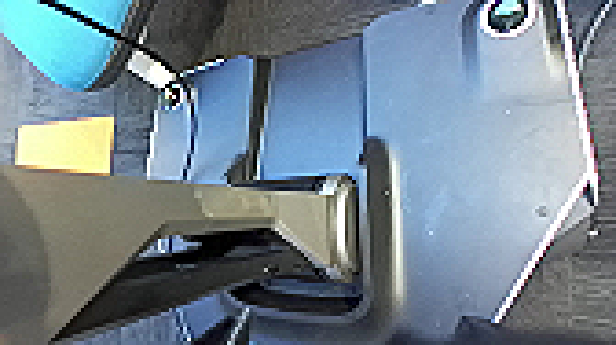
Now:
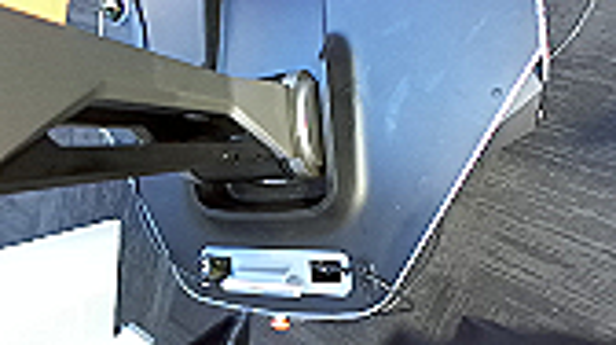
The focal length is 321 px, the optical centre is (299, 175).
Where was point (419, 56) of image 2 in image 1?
[460, 168]
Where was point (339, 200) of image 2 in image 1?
[374, 308]
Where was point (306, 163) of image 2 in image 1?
[342, 270]
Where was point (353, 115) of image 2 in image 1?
[391, 219]
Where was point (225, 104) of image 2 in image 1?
[269, 219]
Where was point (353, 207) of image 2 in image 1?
[389, 317]
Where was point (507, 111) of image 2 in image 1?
[555, 233]
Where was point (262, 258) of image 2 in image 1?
out of view
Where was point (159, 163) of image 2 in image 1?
[206, 288]
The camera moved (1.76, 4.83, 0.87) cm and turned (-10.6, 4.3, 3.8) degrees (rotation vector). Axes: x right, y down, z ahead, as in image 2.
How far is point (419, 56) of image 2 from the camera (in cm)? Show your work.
In image 1: (460, 168)
Lens distortion: small
With the camera's turn undone = (460, 168) rotated by (10.6, -4.3, -3.8) degrees = (432, 99)
Disparity in y = 99 - 56 = 43 px
Pixels from centre = 99 - 175 = -76 px
Depth = (focal length · move down - pixels from centre · move ahead) / disparity = (321 · 4.83 - (-76) · 0.87) / 43 = (1550.43 - (-66.12)) / 43 = 1616.55 / 43 = 37.6 cm
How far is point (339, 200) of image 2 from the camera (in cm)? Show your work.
In image 1: (374, 308)
Lens distortion: small
With the camera's turn undone = (374, 308) rotated by (10.6, -4.3, -3.8) degrees = (352, 237)
Disparity in y = 237 - 200 = 37 px
Pixels from centre = 237 - 175 = 62 px
Depth = (focal length · move down - pixels from centre · move ahead) / disparity = (321 · 4.83 - 62 · 0.87) / 37 = (1550.43 - 53.94) / 37 = 1496.49 / 37 = 40.4 cm
